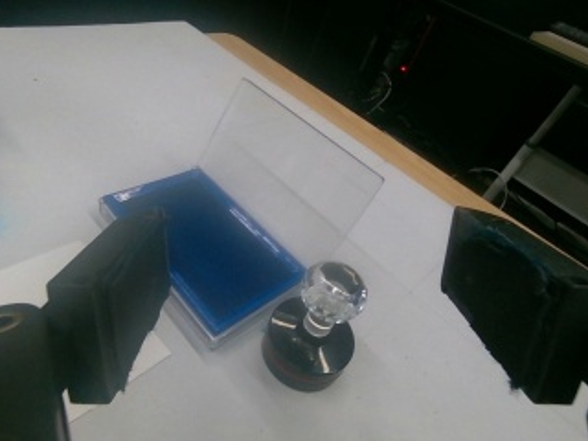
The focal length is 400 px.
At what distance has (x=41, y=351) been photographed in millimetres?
53

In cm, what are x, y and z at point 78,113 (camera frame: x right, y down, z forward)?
(-20.4, -10.2, 36.6)

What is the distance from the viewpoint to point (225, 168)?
0.321 m

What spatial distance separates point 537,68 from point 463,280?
5.640ft

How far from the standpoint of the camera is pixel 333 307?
19.6 centimetres

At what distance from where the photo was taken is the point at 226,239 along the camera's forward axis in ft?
0.930

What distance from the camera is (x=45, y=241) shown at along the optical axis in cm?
25.4

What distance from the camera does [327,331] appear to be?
8.79 inches

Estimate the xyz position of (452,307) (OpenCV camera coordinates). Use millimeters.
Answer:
(125, 69, 322)

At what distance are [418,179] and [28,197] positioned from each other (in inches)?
16.00

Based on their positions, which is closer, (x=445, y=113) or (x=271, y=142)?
(x=271, y=142)

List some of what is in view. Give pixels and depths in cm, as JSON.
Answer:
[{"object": "stamp", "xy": [311, 339], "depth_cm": 22.5}]

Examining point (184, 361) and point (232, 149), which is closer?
point (184, 361)

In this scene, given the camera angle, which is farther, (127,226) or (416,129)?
(416,129)

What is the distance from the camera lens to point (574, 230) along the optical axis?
1617mm

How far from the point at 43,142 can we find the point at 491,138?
172.8 centimetres

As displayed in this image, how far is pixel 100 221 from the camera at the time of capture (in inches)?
11.03

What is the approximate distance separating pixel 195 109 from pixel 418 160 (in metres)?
0.292
